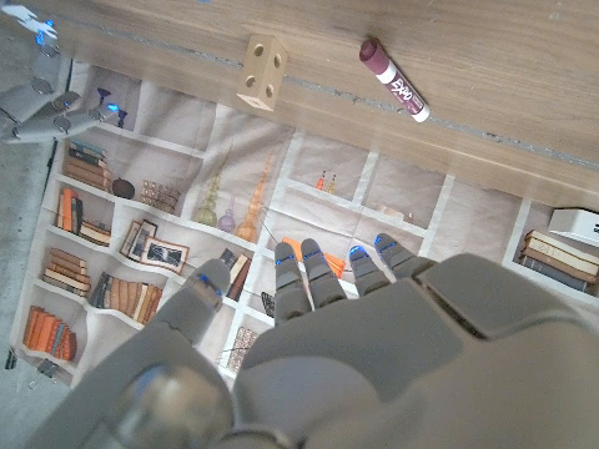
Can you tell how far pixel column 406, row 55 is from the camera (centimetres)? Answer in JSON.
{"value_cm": 22.8}
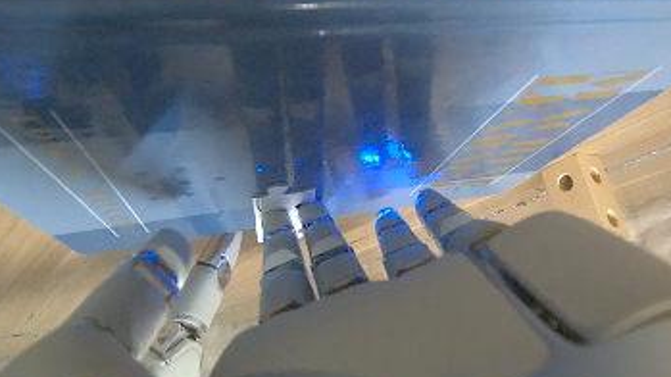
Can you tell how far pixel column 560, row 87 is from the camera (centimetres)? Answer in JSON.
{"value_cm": 14.3}
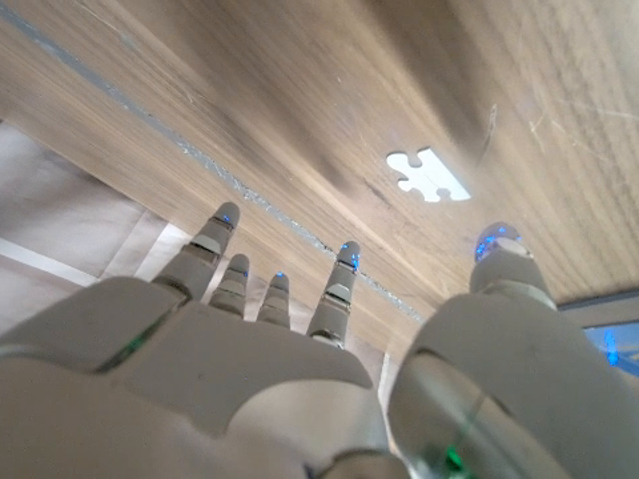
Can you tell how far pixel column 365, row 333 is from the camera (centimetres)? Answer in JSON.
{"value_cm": 59.0}
